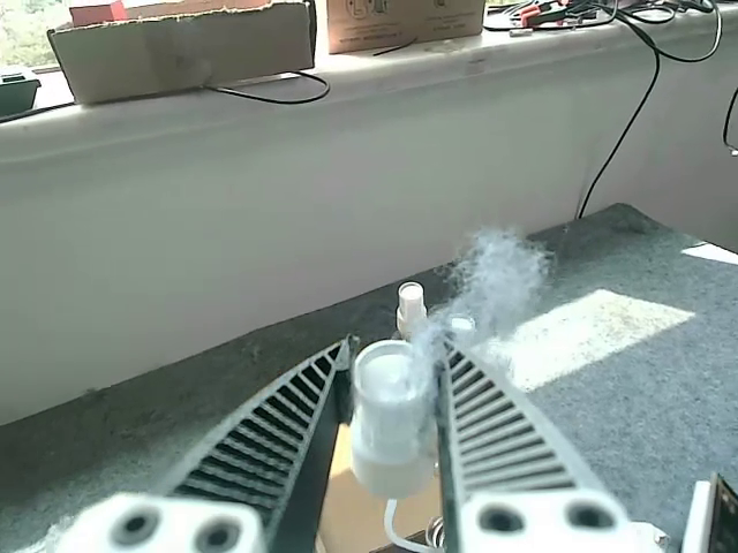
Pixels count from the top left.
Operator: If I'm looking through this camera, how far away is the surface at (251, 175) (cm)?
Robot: 48.6
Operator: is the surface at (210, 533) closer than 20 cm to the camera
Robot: Yes.
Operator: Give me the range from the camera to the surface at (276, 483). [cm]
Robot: 9.1
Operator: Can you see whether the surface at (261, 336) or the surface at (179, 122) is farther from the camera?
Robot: surface at (261, 336)
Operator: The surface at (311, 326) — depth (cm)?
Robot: 58.2
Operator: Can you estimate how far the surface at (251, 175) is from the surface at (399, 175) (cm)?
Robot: 16.5
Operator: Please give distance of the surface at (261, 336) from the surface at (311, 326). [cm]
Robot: 5.6
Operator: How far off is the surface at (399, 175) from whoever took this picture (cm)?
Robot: 56.7
